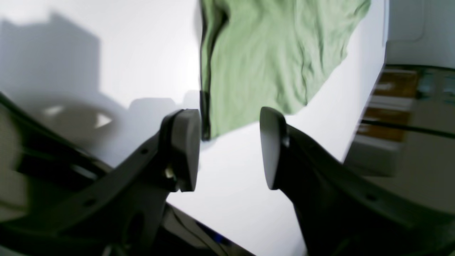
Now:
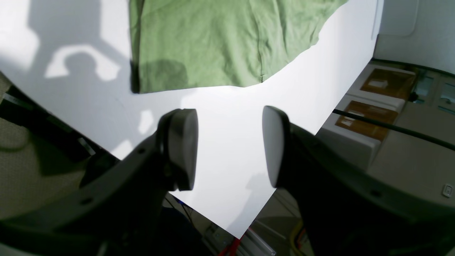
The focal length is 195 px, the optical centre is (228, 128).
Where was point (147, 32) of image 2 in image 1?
[215, 76]
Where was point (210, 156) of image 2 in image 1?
[266, 193]
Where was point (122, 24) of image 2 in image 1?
[195, 71]
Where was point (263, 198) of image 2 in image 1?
hidden
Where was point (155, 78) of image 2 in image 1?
[222, 121]
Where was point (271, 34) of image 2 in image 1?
[312, 57]
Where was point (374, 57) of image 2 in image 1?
[386, 62]
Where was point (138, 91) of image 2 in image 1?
[209, 138]
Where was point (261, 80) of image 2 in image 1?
[305, 104]
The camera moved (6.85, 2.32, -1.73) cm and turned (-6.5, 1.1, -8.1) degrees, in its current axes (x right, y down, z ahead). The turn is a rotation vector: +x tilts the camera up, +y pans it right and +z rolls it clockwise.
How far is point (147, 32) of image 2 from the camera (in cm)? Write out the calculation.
Same point in image 1: (215, 76)
Lens distortion: small
With the camera's turn undone = (215, 76) rotated by (6.5, -1.1, 8.1) degrees = (220, 50)
Parallax in x = 220 - 147 = 73 px
Pixels from centre = 220 - 228 = -8 px
Depth = (focal length * move right - pixels from centre * move ahead) / parallax = (195 * 6.85 - (-8) * (-1.73)) / 73 = (1335.75 - 13.84) / 73 = 1321.91 / 73 = 18.1 cm
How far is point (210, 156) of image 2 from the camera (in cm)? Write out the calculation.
Same point in image 1: (266, 193)
Lens distortion: small
With the camera's turn undone = (266, 193) rotated by (6.5, -1.1, 8.1) degrees = (253, 173)
Parallax in x = 253 - 210 = 43 px
Pixels from centre = 253 - 228 = 25 px
Depth = (focal length * move right - pixels from centre * move ahead) / parallax = (195 * 6.85 - 25 * (-1.73)) / 43 = (1335.75 - (-43.25)) / 43 = 1379 / 43 = 32.1 cm
